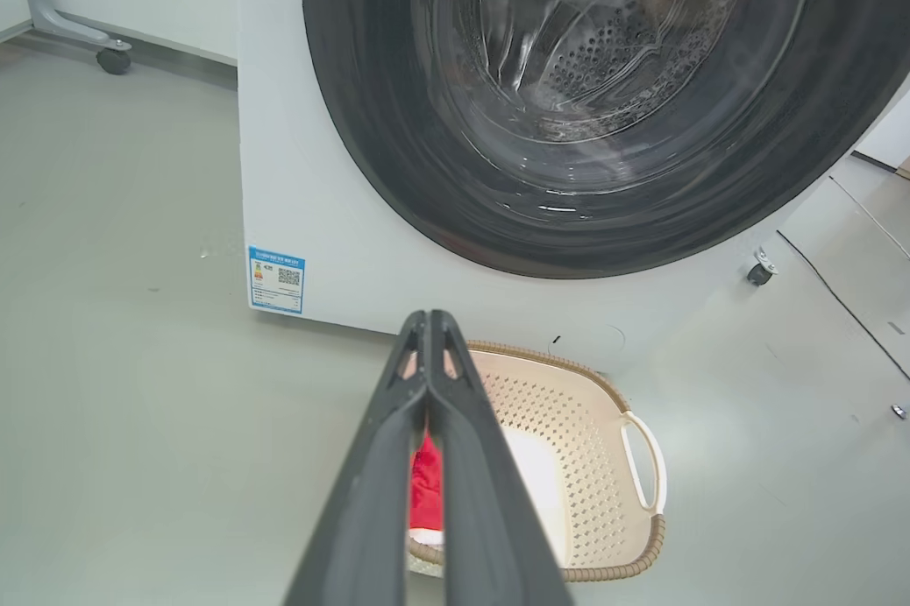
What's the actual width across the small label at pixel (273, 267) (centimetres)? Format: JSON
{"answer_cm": 7.1}
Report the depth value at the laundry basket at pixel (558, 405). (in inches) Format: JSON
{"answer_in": 22.2}
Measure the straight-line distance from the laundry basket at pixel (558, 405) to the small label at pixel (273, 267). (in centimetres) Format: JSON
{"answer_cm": 41.1}
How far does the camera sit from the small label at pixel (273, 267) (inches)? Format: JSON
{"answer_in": 21.4}
